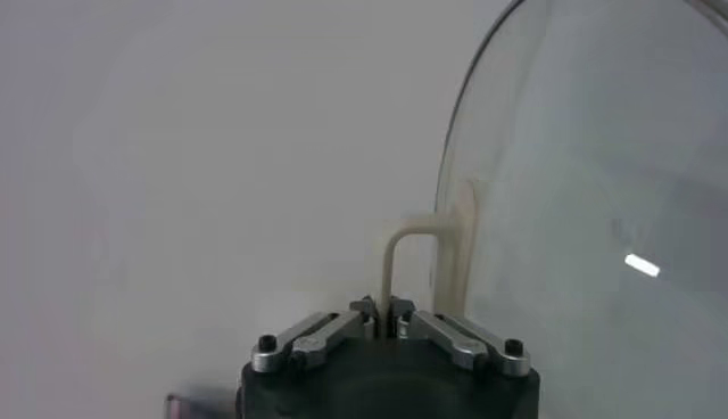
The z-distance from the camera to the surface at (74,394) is 72 cm.
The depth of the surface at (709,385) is 20 cm.
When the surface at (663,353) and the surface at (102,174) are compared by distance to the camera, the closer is the surface at (663,353).
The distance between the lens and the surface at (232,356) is 72 cm.
